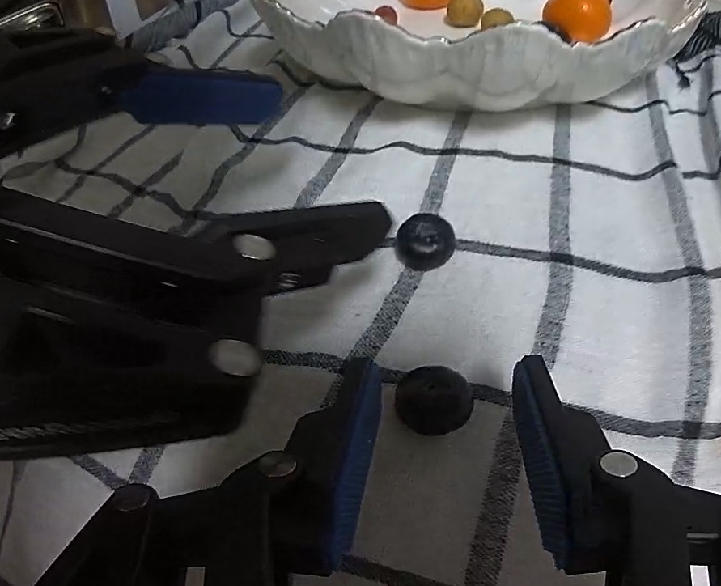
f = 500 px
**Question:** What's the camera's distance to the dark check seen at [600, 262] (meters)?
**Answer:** 0.17 m

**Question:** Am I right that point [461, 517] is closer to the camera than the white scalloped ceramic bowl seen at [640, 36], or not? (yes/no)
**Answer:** yes

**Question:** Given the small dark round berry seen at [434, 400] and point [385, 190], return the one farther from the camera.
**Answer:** point [385, 190]

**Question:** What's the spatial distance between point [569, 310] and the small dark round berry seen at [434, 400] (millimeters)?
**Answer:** 61 mm

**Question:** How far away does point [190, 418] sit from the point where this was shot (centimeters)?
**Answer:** 8 cm

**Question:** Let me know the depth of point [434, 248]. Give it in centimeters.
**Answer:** 18 cm

